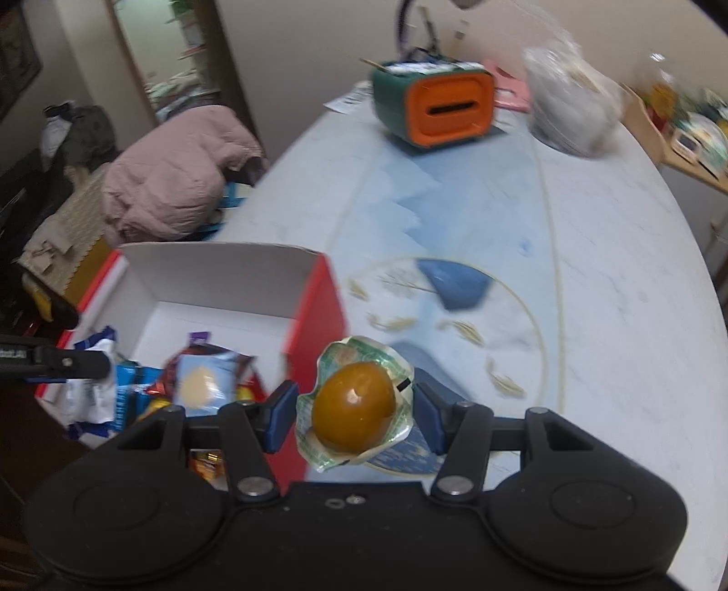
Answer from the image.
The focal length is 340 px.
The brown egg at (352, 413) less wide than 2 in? yes
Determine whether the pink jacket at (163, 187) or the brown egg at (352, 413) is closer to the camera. the brown egg
